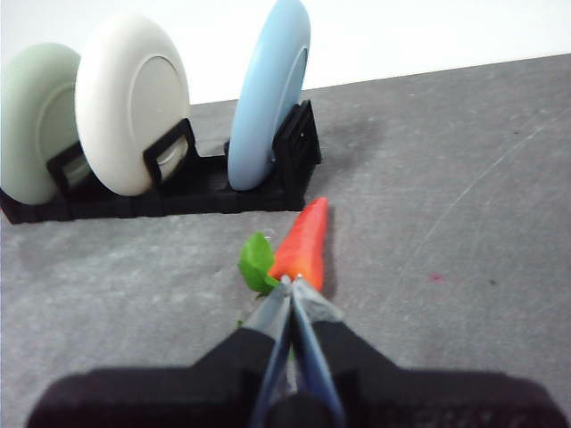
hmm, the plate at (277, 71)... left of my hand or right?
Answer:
Left.
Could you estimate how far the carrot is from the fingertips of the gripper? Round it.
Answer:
16 centimeters.
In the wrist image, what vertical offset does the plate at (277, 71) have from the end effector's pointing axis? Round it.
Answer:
6 centimeters up.
